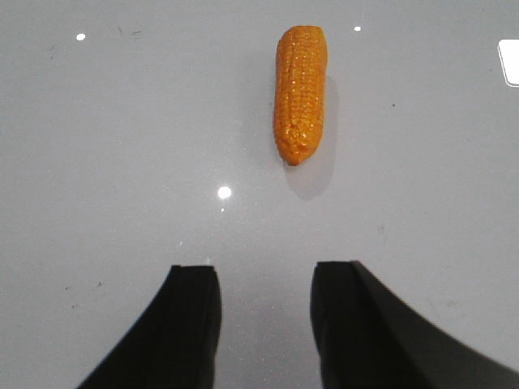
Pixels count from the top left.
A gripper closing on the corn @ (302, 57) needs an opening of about 39 millimeters.
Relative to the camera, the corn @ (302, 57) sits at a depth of 325 millimeters.
